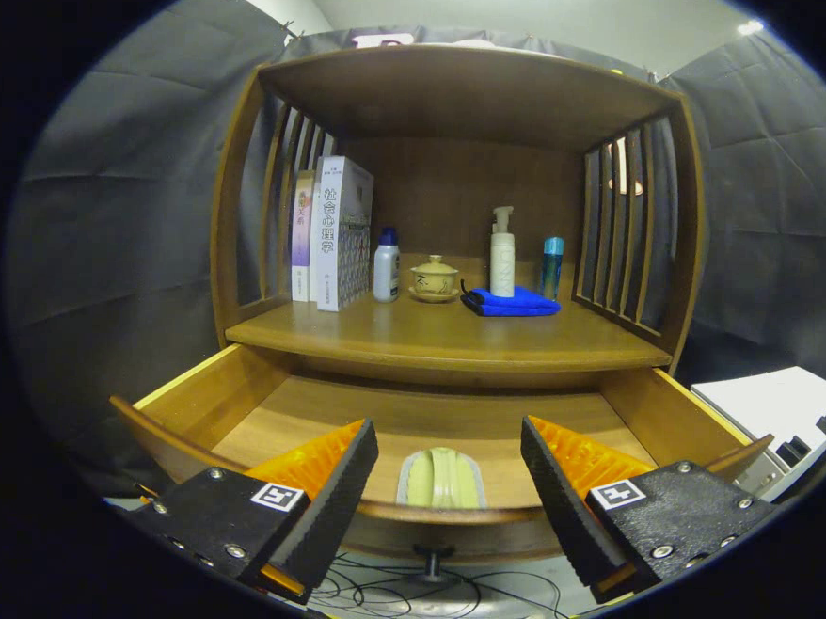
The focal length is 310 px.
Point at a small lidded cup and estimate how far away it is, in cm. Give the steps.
Location: (434, 278)
Edge pixels: (413, 278), (459, 278)
Size in pixels = 459 - 413 = 46 px
Real size ≈ 7.7 cm
Distance from the camera = focal length · real size / size in pixels = 310 · 7.7 / 46 = 51.9 cm
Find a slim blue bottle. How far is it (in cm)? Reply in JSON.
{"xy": [551, 266], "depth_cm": 52.6}
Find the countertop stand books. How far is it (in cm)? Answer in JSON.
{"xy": [334, 233], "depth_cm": 39.6}
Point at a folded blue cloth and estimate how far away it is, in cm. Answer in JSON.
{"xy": [516, 303], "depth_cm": 46.2}
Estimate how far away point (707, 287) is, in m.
0.79
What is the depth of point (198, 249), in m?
0.68
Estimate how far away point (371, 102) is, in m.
0.38
